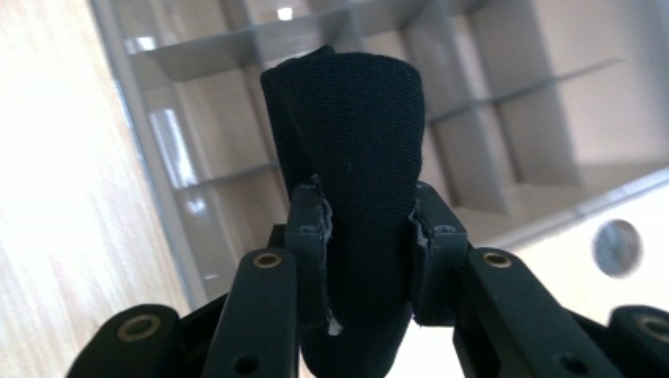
Find the distance between the point at (470, 363) and the camera. Answer: 2.7 inches
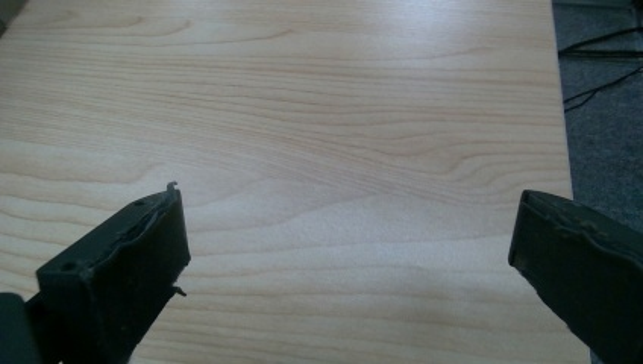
Find the distance between the point at (484, 141) and the camera. Answer: 6.3 inches
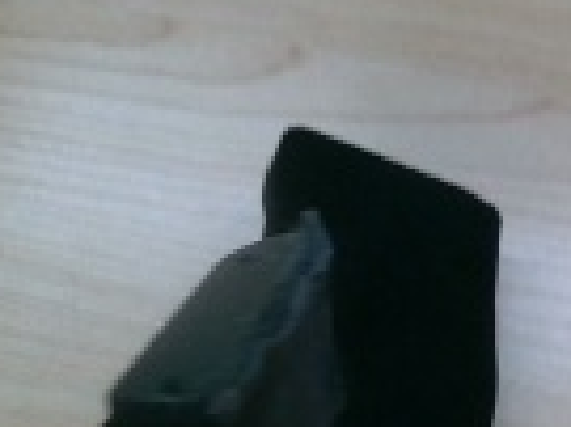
Find the distance between the point at (162, 310) and the camera. Answer: 9.0 inches
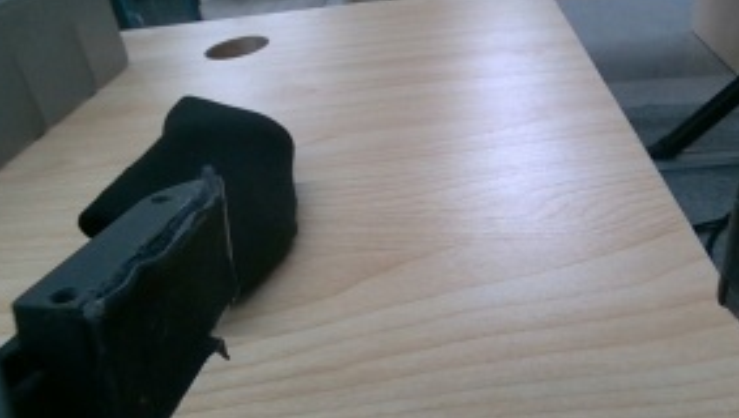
Find the distance between the point at (604, 312) and the camera. Answer: 6.8 inches
